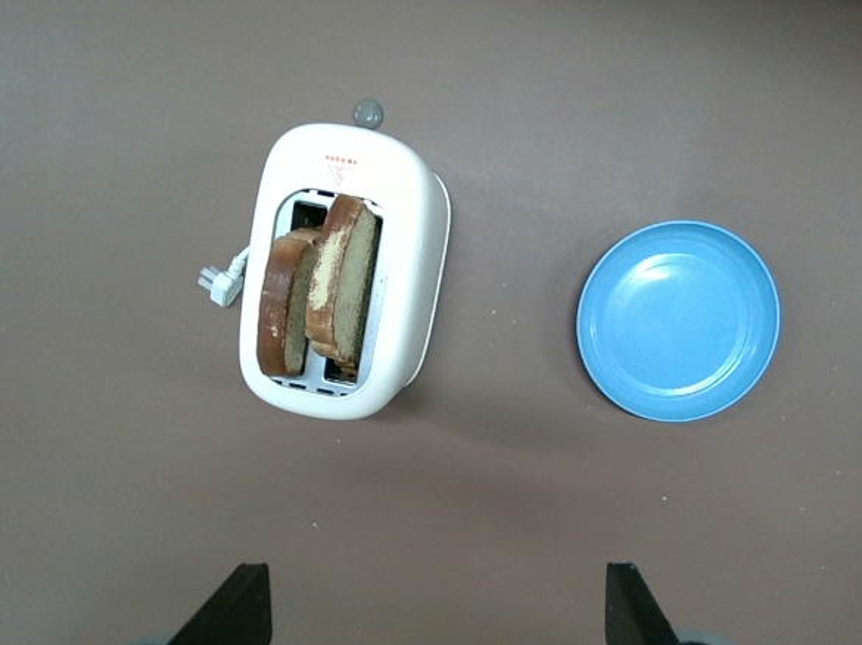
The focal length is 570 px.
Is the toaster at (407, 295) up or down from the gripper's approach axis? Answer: up
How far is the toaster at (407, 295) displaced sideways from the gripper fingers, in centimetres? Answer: left by 4.2 cm
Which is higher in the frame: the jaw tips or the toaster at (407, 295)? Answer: the toaster at (407, 295)
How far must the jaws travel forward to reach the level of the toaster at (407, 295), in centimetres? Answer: 27.5 cm
